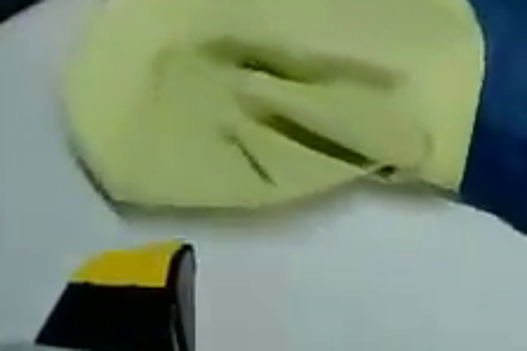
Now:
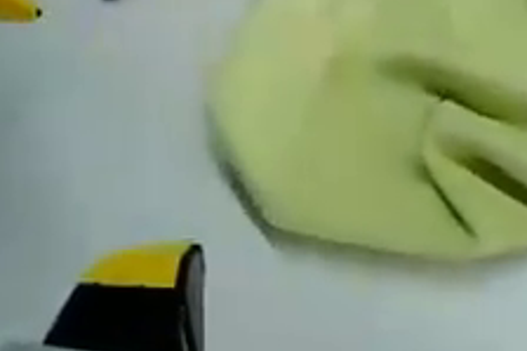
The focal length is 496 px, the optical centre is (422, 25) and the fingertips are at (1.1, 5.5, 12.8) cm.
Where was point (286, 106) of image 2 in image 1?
[123, 97]
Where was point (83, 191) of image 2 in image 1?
out of view
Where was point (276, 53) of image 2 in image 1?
[112, 52]
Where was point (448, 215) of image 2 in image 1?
[251, 170]
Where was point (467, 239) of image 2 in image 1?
[268, 188]
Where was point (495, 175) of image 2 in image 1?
[294, 131]
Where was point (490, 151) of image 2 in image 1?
[290, 110]
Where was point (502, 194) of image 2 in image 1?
[301, 146]
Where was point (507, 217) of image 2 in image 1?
[305, 166]
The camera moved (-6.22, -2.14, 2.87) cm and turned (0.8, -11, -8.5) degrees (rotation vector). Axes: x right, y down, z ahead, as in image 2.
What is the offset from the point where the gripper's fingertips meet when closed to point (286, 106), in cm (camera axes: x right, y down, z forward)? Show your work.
Same point in image 1: (123, 97)
Lens distortion: too large to triangulate
Depth by eye ≈ 27.4 cm
Right of the camera ≈ -7.8 cm
Down from the camera ≈ 4.6 cm
Offset = (right, down, depth) - fingertips = (-7.8, 4.6, 27.4) - (1.1, 5.5, 12.8) = (-8.9, -0.9, 14.6) cm
Is that point where the fingertips would close? no
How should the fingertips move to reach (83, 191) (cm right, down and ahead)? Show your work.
Same point in image 1: out of view, so can't triangulate
Depth by eye ≈ 24.0 cm
Right of the camera ≈ -20.8 cm
Down from the camera ≈ 10.2 cm
Offset = (right, down, depth) - fingertips = (-20.8, 10.2, 24.0) - (1.1, 5.5, 12.8) = (-21.9, 4.7, 11.2) cm
Is that point where the fingertips would close? no
